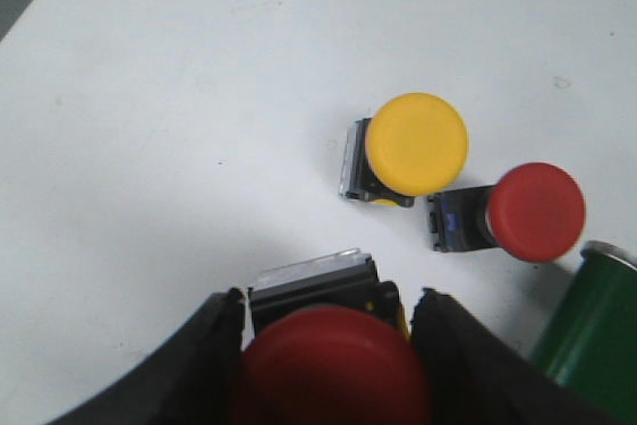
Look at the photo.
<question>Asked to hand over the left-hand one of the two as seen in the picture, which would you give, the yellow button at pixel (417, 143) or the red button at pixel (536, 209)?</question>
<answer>the yellow button</answer>
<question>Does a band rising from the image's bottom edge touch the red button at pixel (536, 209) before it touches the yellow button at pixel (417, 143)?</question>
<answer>yes</answer>
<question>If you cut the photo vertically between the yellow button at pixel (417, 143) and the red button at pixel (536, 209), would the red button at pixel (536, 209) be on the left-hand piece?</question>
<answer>no</answer>
